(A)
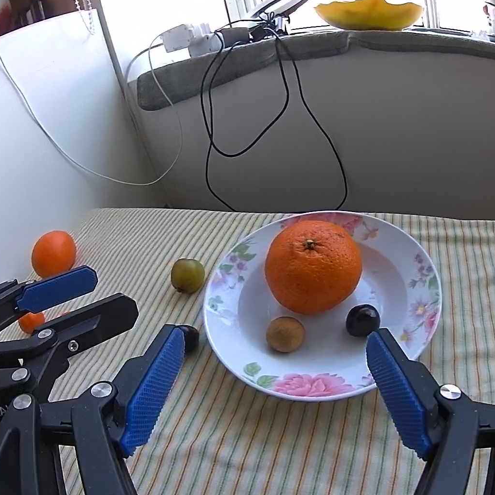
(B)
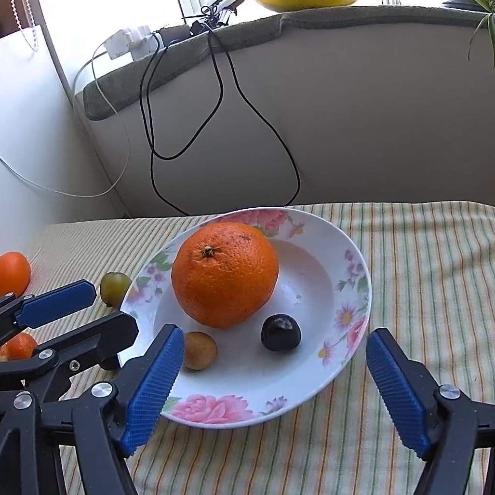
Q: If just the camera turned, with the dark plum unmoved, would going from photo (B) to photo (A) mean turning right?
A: no
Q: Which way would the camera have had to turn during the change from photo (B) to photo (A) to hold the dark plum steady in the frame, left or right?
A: right
